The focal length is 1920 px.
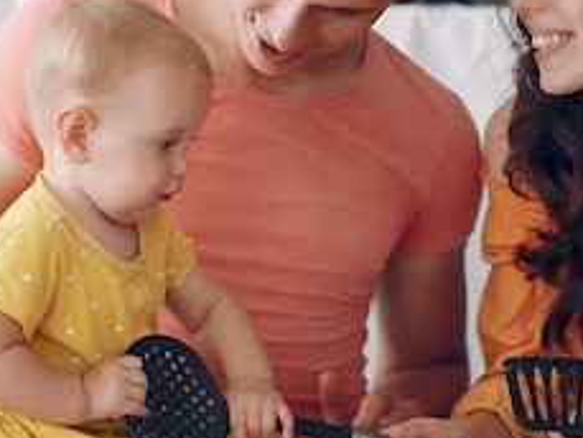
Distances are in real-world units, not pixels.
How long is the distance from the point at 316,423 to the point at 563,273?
19.8 inches

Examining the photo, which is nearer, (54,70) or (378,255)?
(54,70)

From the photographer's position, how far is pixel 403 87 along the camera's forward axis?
207cm

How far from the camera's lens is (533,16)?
196cm

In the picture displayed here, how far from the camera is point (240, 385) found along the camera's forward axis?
1.57 metres

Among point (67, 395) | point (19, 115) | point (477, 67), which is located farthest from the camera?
point (477, 67)

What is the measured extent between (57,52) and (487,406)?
624 millimetres

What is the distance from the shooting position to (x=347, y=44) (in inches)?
79.0

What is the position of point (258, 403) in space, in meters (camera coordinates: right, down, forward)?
(-0.03, 0.15, 1.53)

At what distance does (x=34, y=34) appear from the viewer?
1.93 metres

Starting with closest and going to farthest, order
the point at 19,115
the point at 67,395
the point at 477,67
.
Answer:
the point at 67,395 < the point at 19,115 < the point at 477,67

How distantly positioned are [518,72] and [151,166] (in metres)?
0.72

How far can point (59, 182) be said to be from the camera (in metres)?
1.53

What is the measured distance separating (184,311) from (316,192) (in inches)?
15.9

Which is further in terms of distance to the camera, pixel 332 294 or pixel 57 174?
pixel 332 294

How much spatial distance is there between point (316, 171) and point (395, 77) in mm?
149

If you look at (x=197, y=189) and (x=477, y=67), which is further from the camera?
(x=477, y=67)

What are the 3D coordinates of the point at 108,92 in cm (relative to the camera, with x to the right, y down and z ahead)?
(-14, -10, 151)

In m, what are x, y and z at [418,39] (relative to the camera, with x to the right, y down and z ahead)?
(0.22, -0.31, 3.31)

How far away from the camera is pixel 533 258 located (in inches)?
77.4

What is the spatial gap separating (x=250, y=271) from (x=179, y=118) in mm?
527

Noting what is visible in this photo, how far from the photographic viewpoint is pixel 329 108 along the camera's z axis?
2011mm

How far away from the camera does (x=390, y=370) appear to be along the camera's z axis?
7.10 feet
